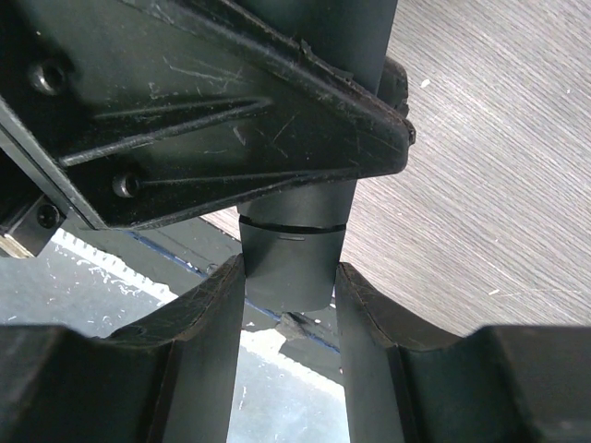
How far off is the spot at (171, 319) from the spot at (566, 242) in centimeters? 29
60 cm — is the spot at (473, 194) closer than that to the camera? Yes.
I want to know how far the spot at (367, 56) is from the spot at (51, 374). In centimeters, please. 8
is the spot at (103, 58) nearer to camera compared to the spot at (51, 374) No.
